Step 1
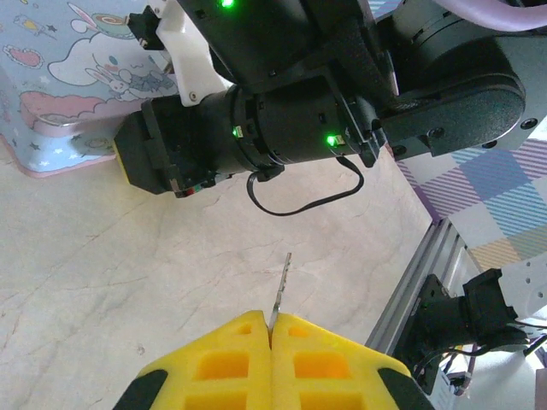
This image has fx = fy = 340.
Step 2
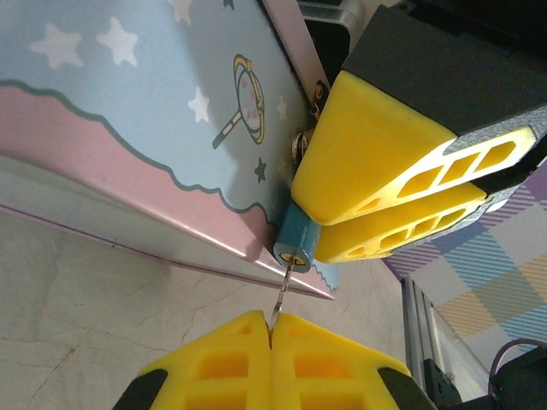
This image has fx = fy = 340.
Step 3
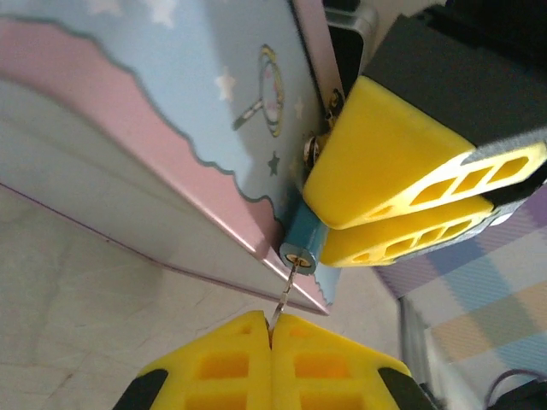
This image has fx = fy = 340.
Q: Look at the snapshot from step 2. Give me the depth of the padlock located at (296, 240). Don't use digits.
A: Ninety-two millimetres
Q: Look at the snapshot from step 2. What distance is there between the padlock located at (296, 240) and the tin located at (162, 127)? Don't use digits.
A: Forty-six millimetres
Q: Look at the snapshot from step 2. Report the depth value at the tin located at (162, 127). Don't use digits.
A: Sixty-five millimetres
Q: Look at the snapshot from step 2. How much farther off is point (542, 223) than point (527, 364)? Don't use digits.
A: Two hundred twenty-eight millimetres
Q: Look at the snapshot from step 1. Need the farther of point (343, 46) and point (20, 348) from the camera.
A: Point (20, 348)
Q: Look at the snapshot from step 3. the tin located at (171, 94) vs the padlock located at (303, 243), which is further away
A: The padlock
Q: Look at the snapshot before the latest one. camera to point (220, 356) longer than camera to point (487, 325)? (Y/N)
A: N
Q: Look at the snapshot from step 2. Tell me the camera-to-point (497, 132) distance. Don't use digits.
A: Seventy-nine millimetres
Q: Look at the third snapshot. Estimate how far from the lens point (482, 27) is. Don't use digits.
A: One hundred five millimetres
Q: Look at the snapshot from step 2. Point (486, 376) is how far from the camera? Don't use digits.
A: Six hundred forty-four millimetres
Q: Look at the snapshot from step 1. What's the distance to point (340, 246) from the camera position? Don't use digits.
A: Four hundred forty-seven millimetres
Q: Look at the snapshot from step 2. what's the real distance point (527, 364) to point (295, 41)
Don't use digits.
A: Four hundred six millimetres
